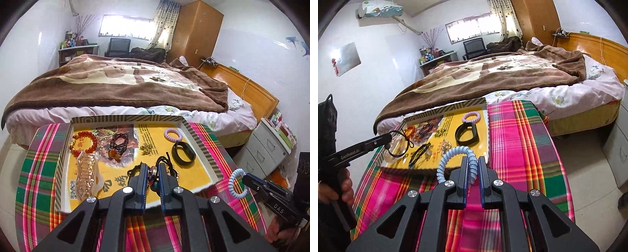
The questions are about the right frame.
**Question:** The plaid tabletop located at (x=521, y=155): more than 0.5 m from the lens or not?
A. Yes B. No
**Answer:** B

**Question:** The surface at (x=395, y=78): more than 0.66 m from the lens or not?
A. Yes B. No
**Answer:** A

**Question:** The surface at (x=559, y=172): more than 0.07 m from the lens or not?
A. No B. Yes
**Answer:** B

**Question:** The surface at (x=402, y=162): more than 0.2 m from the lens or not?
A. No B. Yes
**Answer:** B

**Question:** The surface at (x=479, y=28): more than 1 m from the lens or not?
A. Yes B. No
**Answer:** A

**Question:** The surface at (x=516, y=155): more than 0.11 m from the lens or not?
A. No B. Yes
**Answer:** B

